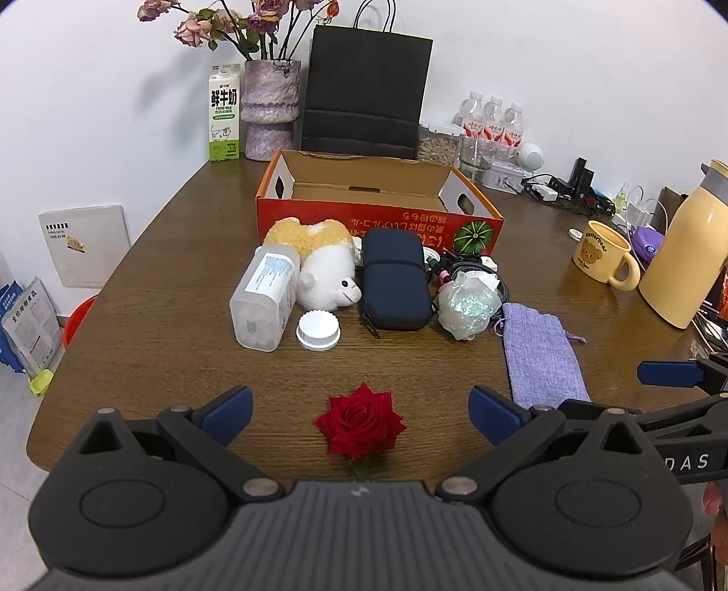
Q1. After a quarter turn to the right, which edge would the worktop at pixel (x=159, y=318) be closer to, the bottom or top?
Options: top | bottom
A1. top

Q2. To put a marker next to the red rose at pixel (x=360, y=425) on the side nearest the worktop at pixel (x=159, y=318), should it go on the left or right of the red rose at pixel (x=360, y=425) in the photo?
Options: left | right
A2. left

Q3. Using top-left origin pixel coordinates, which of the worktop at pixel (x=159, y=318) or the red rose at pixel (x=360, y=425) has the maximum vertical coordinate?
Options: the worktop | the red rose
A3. the red rose

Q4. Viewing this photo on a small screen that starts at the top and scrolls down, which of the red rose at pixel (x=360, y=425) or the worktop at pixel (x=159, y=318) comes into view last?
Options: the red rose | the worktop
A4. the red rose

